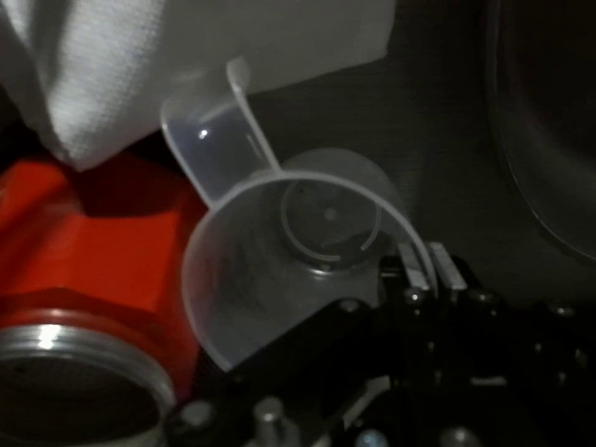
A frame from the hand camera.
From the lens, the orange cup @ (104,248) is about 14.8 centimetres away.
Of pixel (501,51) and the white cloth @ (117,63), the one nearer the lens is the white cloth @ (117,63).
Pixel (177,332) has a depth from the camera of 14.7 centimetres.
Measured from the camera, pixel (311,90) is 21.1 centimetres away.
Of pixel (42,38) and pixel (323,53), the more distant from the viewpoint is pixel (323,53).
The distance of the orange cup @ (104,248) from the white cloth @ (117,63) is about 5.6 centimetres.
